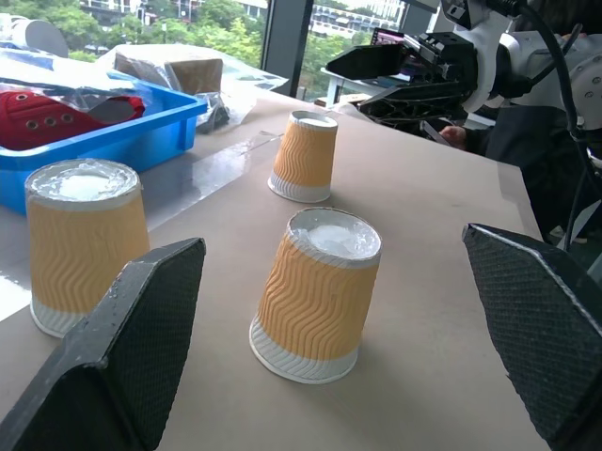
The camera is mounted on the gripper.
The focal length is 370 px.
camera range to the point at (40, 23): 441 millimeters
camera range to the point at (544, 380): 68 millimeters
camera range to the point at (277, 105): 752 millimeters
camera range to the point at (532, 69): 322 millimeters
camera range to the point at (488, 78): 299 millimeters
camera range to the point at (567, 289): 64 millimeters
